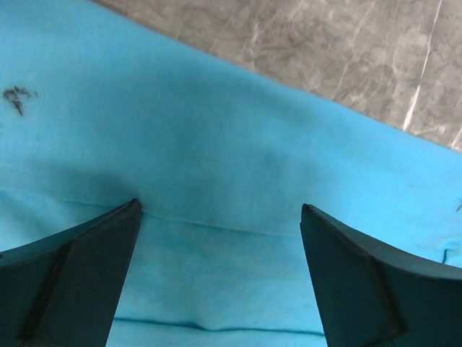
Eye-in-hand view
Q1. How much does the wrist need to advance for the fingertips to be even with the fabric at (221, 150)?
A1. 3.2 cm or so.

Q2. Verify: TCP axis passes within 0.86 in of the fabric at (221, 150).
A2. yes

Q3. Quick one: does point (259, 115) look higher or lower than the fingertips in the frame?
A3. In the frame, point (259, 115) appears higher than the fingertips.

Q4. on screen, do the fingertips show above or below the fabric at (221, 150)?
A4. In the photo, the fingertips are below the fabric at (221, 150).

